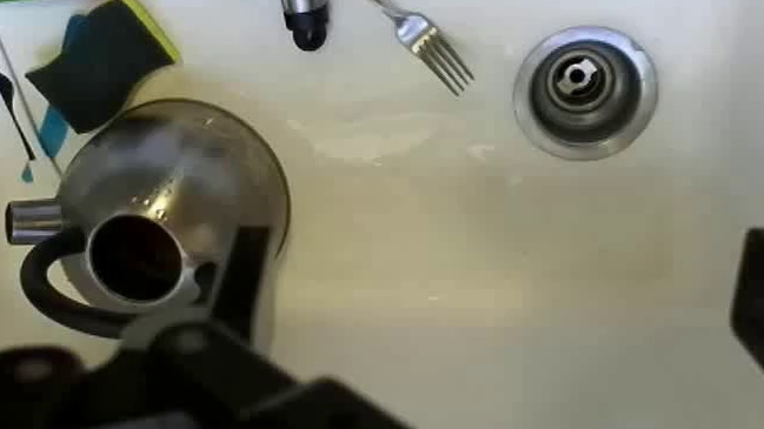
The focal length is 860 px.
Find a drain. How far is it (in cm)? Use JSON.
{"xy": [585, 92], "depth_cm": 69.5}
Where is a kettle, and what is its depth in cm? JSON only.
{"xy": [194, 154], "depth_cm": 69.0}
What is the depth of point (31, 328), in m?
0.832
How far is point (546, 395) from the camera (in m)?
0.712
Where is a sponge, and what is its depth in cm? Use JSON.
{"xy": [104, 60], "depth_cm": 72.3}
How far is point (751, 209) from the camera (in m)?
0.648
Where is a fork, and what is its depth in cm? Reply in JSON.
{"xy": [405, 21], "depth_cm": 68.8}
